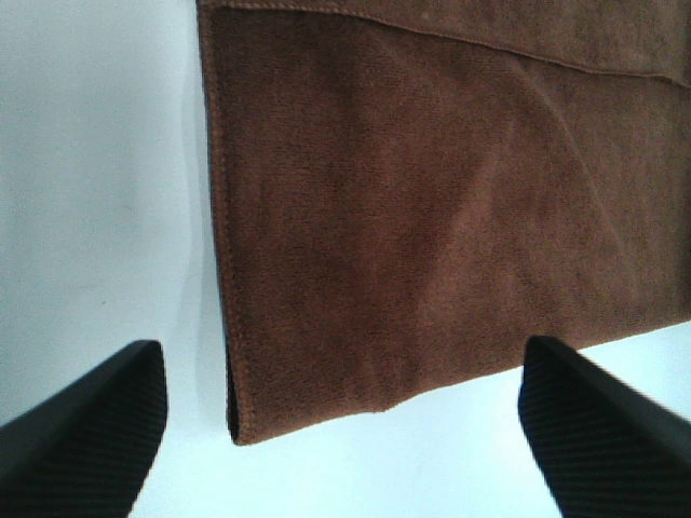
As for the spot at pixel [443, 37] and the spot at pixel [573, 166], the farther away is the spot at pixel [573, 166].
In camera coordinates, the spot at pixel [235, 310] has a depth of 7.6 inches.
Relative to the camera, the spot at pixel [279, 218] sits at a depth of 8.0 inches.
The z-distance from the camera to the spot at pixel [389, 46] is 8.9 inches.
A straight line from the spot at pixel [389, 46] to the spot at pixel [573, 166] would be 5.3 inches long.
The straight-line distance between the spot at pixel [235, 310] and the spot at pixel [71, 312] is 2.1 inches.
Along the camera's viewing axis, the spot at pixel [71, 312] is 6.6 inches out.
